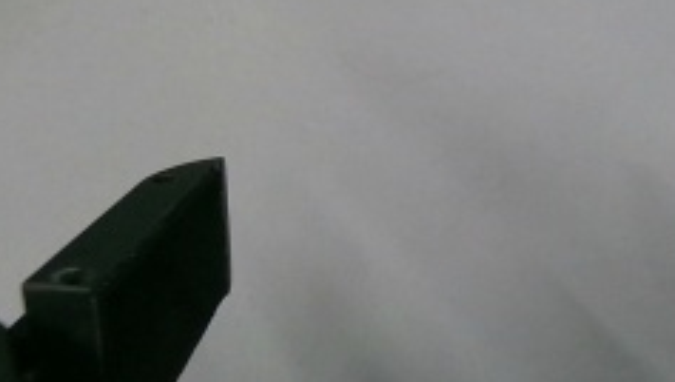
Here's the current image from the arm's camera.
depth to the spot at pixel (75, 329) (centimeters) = 6.5
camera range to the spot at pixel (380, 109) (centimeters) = 15.7
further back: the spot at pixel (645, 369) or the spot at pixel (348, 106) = spot at pixel (348, 106)
